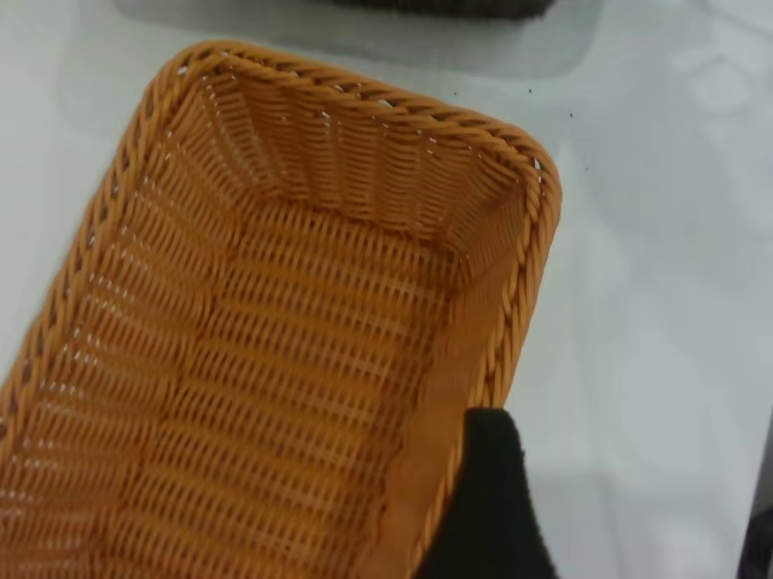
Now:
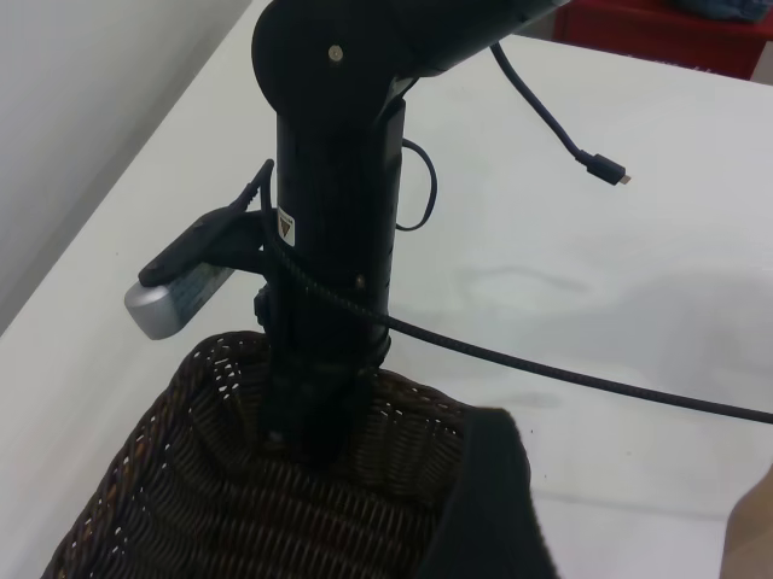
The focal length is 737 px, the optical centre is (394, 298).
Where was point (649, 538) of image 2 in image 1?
[700, 255]
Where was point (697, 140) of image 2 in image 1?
out of view
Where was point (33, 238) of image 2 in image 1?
out of view
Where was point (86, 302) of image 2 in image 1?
out of view
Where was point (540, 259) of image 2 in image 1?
out of view
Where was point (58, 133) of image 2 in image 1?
out of view
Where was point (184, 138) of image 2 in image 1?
out of view
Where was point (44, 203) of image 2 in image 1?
out of view
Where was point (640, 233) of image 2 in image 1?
out of view
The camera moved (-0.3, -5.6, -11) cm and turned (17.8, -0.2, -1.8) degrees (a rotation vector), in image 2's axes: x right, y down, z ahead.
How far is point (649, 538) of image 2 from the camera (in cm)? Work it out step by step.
Same point in image 1: (700, 255)
Lens distortion: small
Corrected for the turn = (700, 255) rotated by (-17.8, 0.2, 1.8) degrees = (711, 498)
Shift in x = 711 - 649 = 62 px
Pixels from centre = 711 - 394 = 317 px
Depth = (focal length · move right - pixels from centre · move ahead) / shift = (737 · (-0.3) - 317 · (-11)) / 62 = (-221.1 - (-3487)) / 62 = 3265.9 / 62 = 52.7 cm
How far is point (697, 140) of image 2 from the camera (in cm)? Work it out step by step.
Same point in image 1: out of view, so can't triangulate
Estimated depth ≈ 75.3 cm
